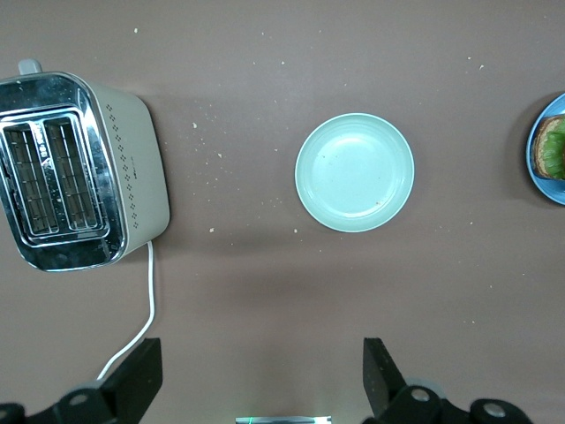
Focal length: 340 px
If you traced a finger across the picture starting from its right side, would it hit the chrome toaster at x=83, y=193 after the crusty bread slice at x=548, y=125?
Yes
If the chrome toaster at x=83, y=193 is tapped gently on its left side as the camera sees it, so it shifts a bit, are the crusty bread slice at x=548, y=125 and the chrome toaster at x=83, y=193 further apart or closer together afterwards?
Closer together
